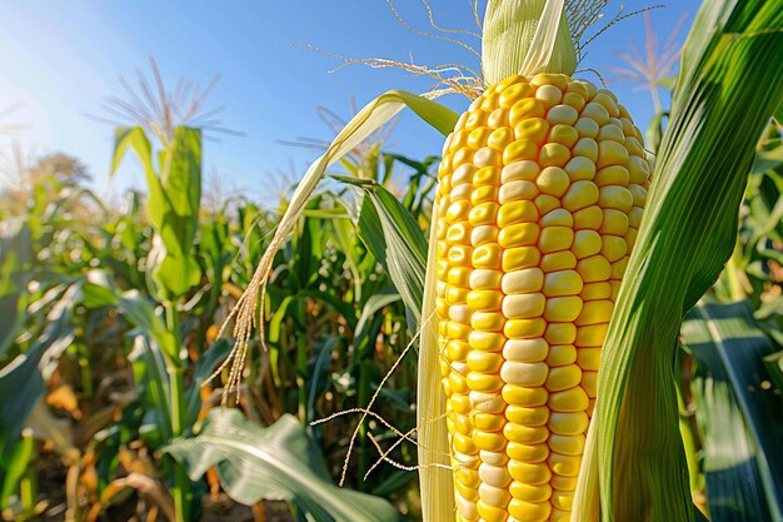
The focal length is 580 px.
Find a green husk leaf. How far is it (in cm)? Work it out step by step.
Location: (314, 178)
Edge pixels: (229, 388), (407, 93)
Apparent size = √((407 − 229)² + (388 − 93)²) = 345 px
Physical size ≈ 9.0 cm
Depth = focal length × physical size / apparent size = 580 × 9.0 / 345 = 15.1 cm
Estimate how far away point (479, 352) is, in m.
0.125
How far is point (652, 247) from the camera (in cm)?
9.7
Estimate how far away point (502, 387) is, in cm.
12.3
